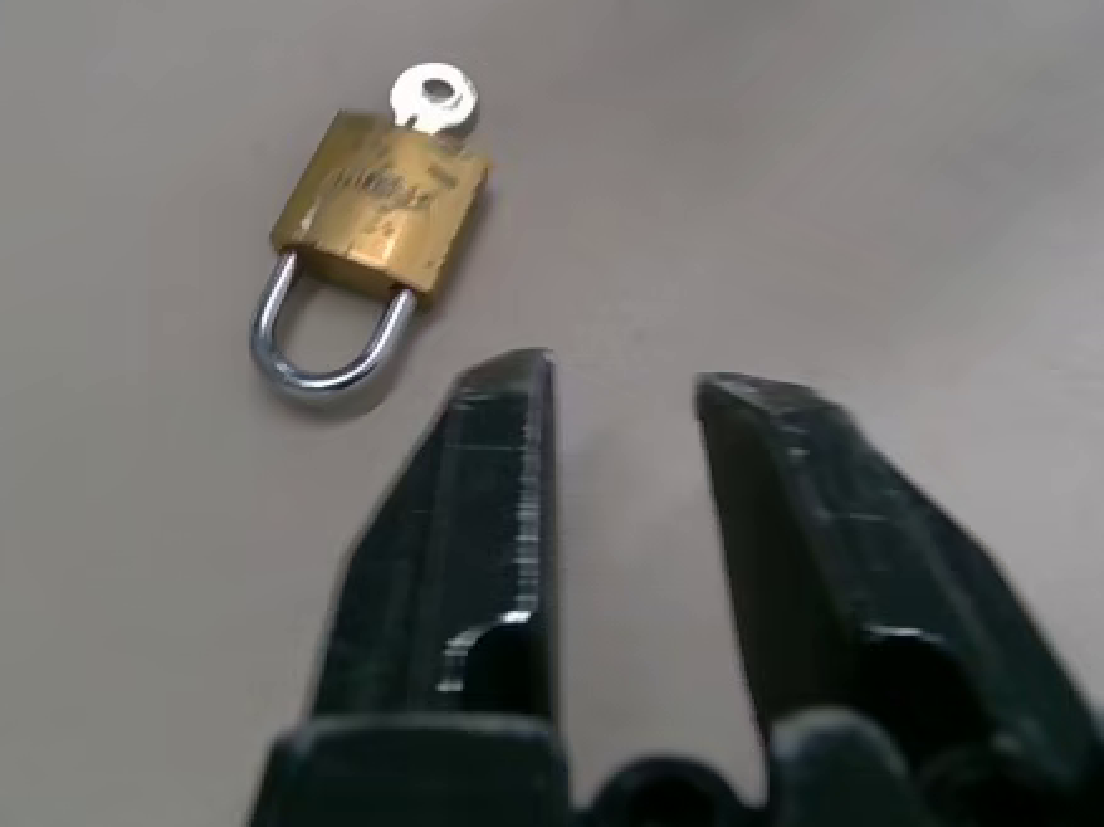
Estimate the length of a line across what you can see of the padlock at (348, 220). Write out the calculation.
Actual size ≈ 2.4 cm
Edges: (291, 192), (449, 270)
Size in the image = sqrt((449 - 291)^2 + (270 - 192)^2) = 176 px
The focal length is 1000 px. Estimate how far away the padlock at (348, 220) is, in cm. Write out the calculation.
Distance from the camera = focal length * actual size / size in the image = 1000 * 2.4 / 176 = 13.6 cm
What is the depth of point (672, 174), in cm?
14.3
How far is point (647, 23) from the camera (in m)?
0.154
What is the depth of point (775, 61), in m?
0.152
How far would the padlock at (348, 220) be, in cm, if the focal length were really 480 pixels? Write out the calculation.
Distance from the camera = focal length * actual size / size in the image = 480 * 2.4 / 176 = 6.5 cm
